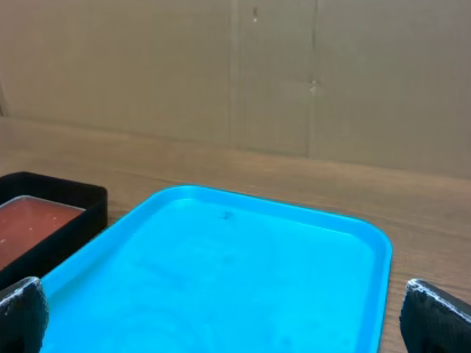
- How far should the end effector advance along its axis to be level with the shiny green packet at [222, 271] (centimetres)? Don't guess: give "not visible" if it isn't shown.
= not visible
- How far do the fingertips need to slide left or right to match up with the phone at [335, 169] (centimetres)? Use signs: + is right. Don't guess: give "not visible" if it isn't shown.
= not visible
- Would a move to the left bring the gripper in line with the tray at [237, 267]? Yes or no? Don't guess: give "not visible" if it isn't shown.
= no
